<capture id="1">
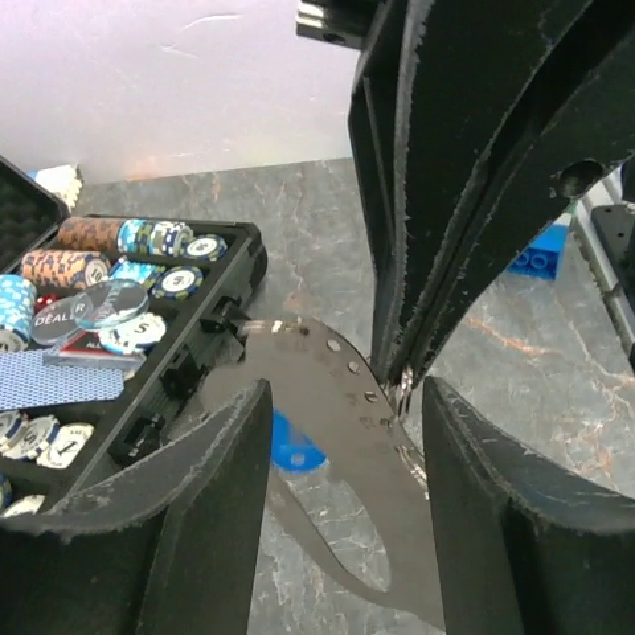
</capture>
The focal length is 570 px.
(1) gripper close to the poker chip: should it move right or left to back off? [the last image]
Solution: Right.
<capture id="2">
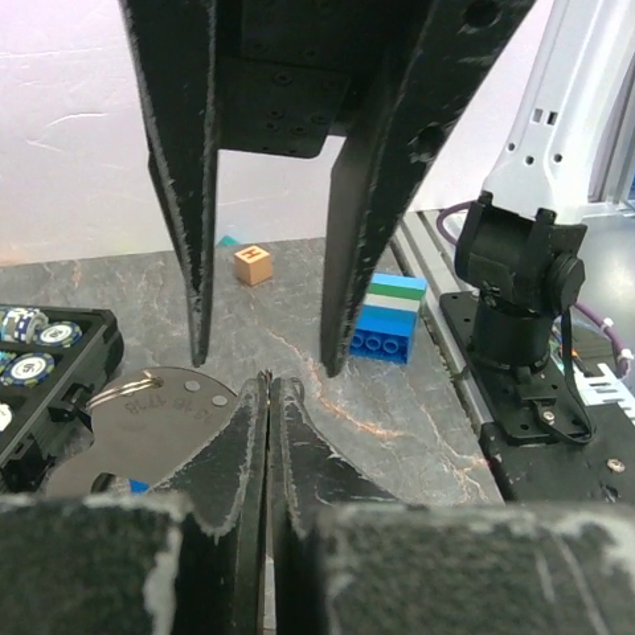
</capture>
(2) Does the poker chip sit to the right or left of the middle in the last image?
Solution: Left.
